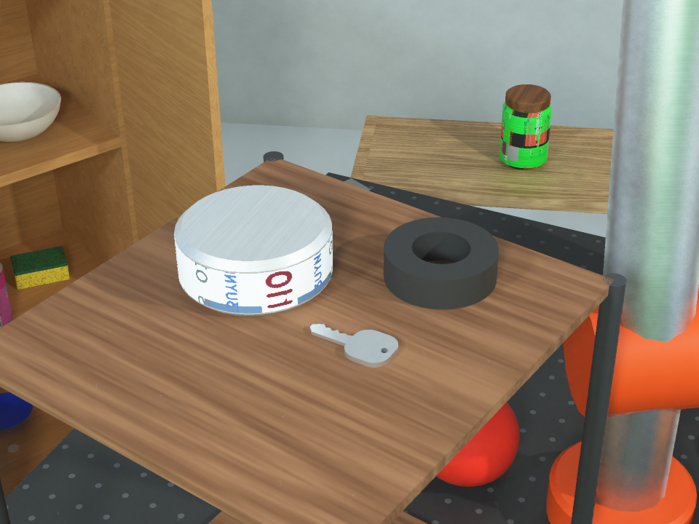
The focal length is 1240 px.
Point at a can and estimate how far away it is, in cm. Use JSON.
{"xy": [254, 250], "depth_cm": 64.1}
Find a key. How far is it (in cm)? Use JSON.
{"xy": [361, 345], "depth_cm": 62.7}
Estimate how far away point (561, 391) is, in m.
1.01
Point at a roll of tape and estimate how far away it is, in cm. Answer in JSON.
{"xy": [440, 279], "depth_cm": 64.7}
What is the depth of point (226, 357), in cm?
62.4
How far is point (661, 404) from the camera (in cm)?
78.6
